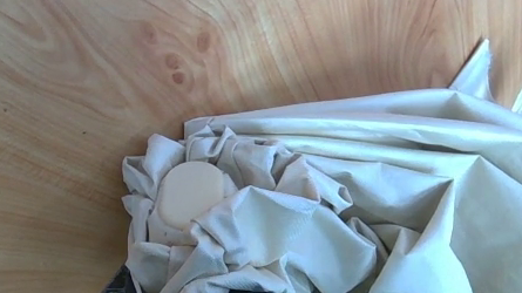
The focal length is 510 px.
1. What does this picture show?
A crumpled, shiny pale fabric or sheet lies on a wood-grain surface, with a smooth, rounded cream-coloured object nestled in its folds.
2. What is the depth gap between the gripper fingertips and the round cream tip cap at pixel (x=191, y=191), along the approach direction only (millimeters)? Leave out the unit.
7
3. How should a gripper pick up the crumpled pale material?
Pinch one of its raised folds gently and lift slowly so it doesn't snag or tear.
